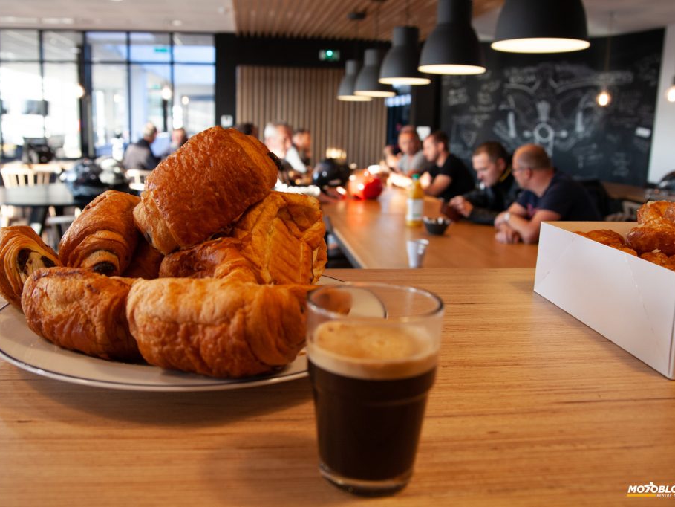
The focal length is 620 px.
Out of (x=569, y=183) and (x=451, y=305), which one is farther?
(x=569, y=183)

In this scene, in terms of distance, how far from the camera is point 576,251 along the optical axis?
1052 millimetres

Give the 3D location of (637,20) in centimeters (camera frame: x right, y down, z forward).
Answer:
(427, -331, 880)

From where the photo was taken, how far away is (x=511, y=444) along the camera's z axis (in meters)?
0.65

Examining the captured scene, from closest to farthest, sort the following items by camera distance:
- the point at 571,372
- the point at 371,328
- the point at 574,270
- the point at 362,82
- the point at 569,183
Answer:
the point at 371,328 < the point at 571,372 < the point at 574,270 < the point at 569,183 < the point at 362,82

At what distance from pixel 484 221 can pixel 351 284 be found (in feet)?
11.4

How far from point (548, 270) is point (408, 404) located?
0.72 metres

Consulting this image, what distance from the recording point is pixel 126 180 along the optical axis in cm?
424

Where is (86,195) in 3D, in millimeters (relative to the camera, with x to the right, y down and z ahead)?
(-1755, -402, 4307)

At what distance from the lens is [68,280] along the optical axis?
735 mm

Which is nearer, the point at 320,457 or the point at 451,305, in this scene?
the point at 320,457

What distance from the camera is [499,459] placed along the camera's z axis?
622 mm

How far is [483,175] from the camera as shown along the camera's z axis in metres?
5.02

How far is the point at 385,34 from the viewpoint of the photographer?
11.3 meters

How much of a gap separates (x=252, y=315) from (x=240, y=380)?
9 centimetres

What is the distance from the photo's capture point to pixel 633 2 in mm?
7704

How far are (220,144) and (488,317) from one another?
0.54m

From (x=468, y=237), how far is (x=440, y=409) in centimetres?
280

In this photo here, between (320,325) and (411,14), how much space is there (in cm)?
922

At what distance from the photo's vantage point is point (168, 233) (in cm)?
90

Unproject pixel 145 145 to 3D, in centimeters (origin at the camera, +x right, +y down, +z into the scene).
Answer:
(-278, -157, 895)

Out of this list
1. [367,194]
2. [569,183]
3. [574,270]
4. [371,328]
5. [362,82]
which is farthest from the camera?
[362,82]

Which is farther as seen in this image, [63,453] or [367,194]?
[367,194]
